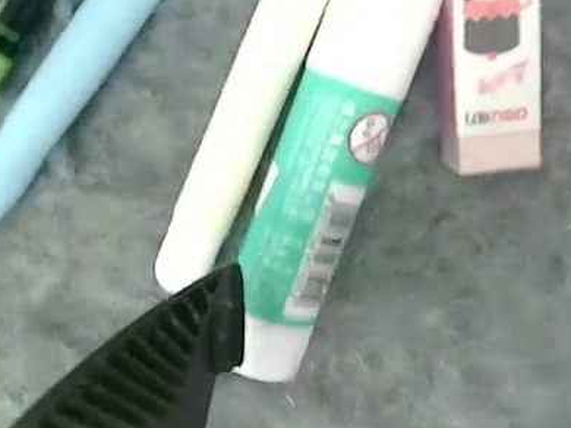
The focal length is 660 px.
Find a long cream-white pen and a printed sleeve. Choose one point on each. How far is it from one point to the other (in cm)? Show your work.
Long cream-white pen: at (273, 54), depth ≈ 13.4 cm
Printed sleeve: at (489, 2), depth ≈ 12.5 cm
Difference in the image plane ≈ 4.2 cm
Depth difference = 13.4 - 12.5 = 0.9 cm
Total distance = √(difference in the image plane² + depth difference²) = √(4.2² + 0.9²) = 4.3 cm
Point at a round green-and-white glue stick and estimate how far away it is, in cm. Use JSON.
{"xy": [328, 172], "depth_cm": 13.2}
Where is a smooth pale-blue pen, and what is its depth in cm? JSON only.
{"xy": [97, 8], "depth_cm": 13.1}
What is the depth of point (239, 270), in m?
0.12
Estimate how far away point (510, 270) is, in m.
0.15
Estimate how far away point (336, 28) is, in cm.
13.0
